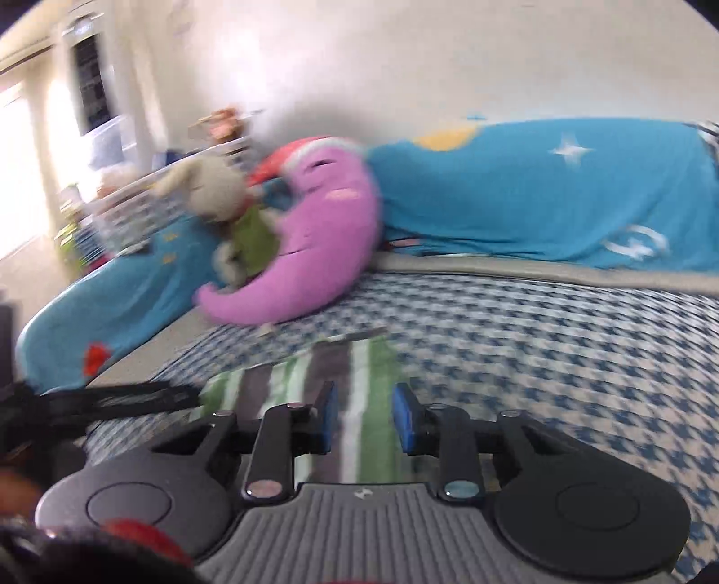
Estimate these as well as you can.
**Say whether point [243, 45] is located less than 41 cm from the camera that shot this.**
no

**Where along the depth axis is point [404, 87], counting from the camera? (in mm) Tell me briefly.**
Point [404, 87] lies at roughly 479 mm from the camera.

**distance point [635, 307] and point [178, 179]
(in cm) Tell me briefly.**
As the crow flies, point [635, 307] to point [178, 179] is 61 cm.

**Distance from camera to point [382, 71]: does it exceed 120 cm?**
no

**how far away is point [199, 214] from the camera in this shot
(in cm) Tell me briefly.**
The z-distance from the camera to point [199, 214] is 47 cm.

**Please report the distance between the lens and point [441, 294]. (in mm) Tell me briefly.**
Measured from the camera, point [441, 294] is 381 mm away.

